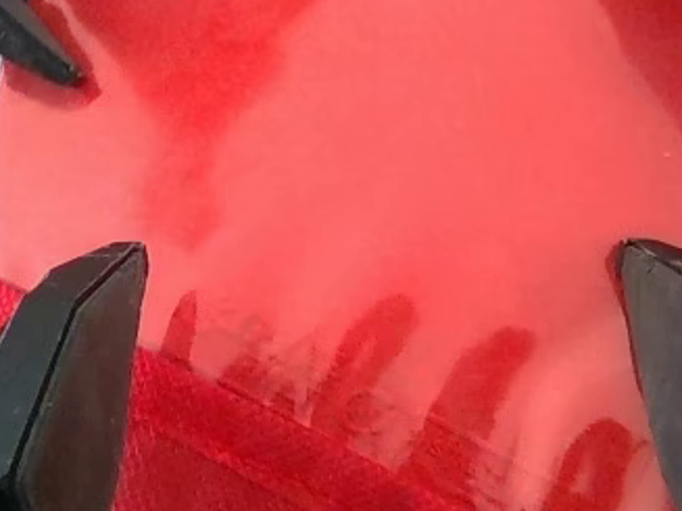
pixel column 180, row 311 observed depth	134 mm
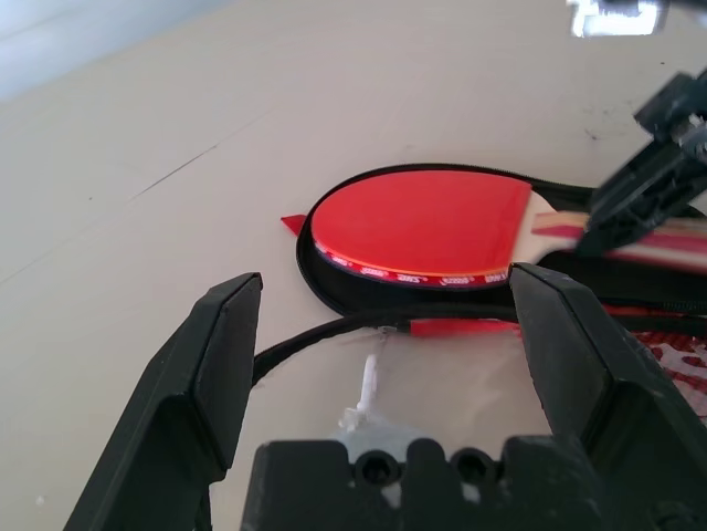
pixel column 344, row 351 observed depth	266 mm
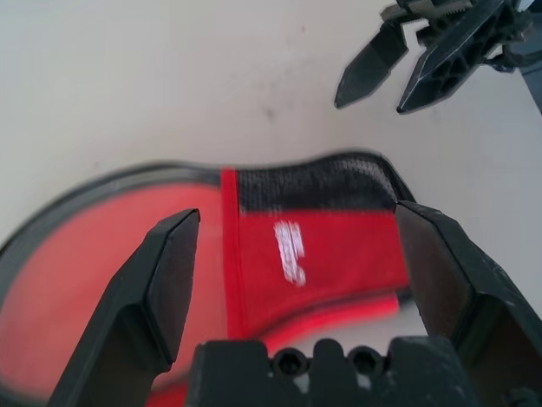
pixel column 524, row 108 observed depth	307 mm
